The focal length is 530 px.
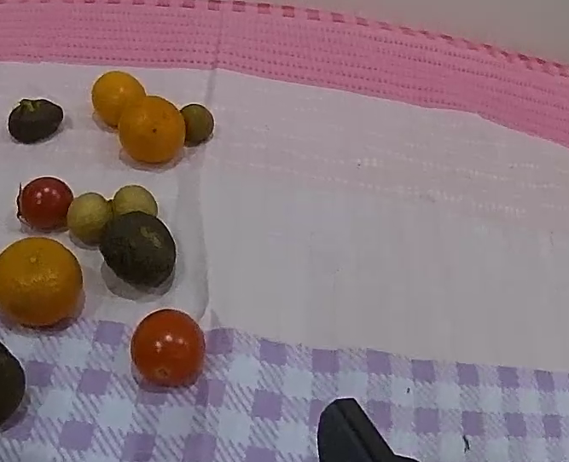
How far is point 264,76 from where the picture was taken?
0.413 m

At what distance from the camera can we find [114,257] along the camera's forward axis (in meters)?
0.230

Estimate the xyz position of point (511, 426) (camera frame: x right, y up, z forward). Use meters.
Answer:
(0.116, -0.090, 0.228)

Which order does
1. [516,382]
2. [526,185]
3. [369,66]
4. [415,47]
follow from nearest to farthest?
[516,382] < [526,185] < [369,66] < [415,47]

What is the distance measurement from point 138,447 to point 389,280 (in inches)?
6.09

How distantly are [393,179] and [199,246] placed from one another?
0.475ft

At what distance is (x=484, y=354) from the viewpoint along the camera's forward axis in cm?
25.6

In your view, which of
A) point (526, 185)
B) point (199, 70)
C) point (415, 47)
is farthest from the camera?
point (415, 47)

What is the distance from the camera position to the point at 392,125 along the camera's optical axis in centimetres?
39.3

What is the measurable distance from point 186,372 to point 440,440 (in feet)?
0.388

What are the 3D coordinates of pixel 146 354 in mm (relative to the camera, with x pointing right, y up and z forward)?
(-54, -49, 200)

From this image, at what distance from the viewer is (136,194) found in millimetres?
261

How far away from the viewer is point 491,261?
1.006 ft

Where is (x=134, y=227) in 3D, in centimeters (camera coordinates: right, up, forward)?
(-6.9, 0.2, 23.8)

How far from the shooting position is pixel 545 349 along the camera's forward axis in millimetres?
266

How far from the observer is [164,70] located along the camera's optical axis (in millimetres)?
398

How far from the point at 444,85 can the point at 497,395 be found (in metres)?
0.307

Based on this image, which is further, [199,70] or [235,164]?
[199,70]

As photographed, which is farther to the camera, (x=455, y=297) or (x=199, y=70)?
(x=199, y=70)

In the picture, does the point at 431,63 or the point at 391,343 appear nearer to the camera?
the point at 391,343

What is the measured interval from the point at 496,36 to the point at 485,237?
342 millimetres

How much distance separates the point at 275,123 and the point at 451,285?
0.540 feet

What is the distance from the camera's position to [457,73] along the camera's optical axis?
483mm
